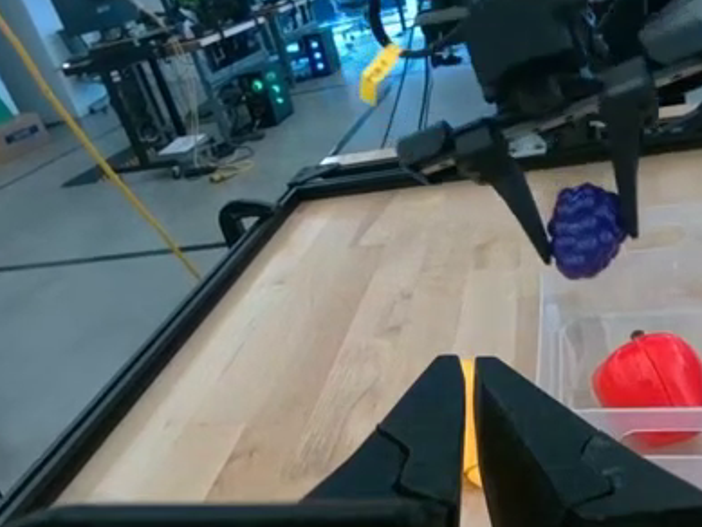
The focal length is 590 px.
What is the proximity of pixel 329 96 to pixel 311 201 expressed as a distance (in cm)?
505.9

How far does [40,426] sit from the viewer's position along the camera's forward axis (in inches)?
82.47

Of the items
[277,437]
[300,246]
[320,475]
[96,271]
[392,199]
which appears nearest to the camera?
[320,475]

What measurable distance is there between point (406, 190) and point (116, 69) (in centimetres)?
430.3

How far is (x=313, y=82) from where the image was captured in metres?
5.882

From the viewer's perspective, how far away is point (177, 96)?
503.5 centimetres

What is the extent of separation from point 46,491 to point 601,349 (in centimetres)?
38.3

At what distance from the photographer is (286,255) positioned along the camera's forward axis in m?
0.661

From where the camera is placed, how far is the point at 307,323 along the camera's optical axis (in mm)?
520

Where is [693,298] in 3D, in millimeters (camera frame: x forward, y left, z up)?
(402, -252, -26)

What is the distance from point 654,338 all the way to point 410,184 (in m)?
0.484

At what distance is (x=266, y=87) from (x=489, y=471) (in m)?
5.317

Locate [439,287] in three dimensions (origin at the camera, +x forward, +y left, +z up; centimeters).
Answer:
(51.3, -7.9, -2.2)

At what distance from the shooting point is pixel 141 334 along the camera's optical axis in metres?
2.514

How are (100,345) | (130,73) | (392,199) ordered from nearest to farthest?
(392,199)
(100,345)
(130,73)

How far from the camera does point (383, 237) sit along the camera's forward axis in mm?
635

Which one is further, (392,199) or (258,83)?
(258,83)

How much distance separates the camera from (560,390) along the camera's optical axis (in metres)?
0.353

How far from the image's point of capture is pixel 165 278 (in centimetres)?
297.3

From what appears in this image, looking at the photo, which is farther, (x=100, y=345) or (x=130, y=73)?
(x=130, y=73)

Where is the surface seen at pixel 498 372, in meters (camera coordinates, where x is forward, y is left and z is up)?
(0.095, -0.025, -0.018)

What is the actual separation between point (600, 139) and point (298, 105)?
5.167 meters

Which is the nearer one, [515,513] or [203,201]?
[515,513]
